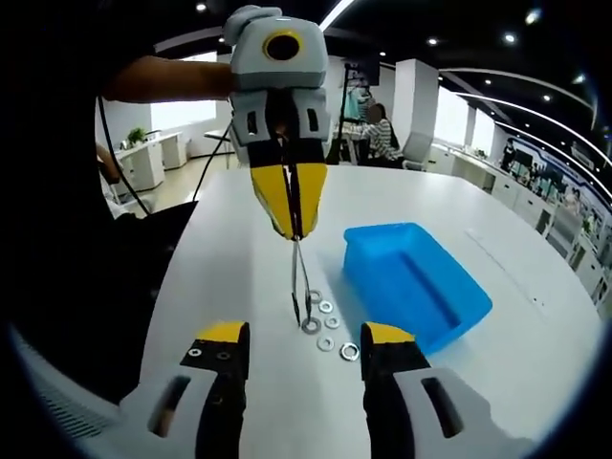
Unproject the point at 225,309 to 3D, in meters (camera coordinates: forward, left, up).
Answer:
(0.194, 0.088, -0.081)

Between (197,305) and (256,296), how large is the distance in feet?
0.23

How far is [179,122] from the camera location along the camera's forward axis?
124.32 inches

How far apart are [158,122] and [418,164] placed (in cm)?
481.5

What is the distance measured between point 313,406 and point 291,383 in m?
0.03

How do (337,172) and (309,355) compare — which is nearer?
(309,355)

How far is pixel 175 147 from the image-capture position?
299.8cm

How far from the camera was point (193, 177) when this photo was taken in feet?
9.14

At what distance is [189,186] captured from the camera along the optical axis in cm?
244.0

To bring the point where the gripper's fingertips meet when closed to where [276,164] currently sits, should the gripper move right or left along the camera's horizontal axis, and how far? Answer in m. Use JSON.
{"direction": "left", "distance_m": 0.023}

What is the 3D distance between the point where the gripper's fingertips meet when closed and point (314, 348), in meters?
0.06

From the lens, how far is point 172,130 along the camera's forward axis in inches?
125.42

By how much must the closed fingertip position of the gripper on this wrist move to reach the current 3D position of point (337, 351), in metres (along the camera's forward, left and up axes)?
(0.038, -0.024, -0.047)

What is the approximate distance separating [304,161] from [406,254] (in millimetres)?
223

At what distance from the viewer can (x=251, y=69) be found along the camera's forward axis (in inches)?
4.34

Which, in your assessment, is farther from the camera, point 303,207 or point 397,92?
point 397,92

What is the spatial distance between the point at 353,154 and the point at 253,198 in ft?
6.63

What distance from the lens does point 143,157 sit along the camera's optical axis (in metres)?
2.15

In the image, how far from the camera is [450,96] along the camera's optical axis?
305.4 cm

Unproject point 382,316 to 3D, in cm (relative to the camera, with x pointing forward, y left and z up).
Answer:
(17.1, -7.1, -7.9)

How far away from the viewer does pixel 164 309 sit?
0.585 feet

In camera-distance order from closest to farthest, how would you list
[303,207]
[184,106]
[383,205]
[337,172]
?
[303,207] → [383,205] → [337,172] → [184,106]

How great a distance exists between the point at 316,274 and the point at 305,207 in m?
0.14

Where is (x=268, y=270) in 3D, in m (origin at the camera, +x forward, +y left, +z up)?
(0.250, 0.049, -0.046)

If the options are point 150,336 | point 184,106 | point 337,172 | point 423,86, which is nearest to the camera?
point 150,336

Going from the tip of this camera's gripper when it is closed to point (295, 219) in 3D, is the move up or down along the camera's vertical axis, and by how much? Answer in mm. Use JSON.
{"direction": "up", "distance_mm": 71}

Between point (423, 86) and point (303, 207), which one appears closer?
point (303, 207)
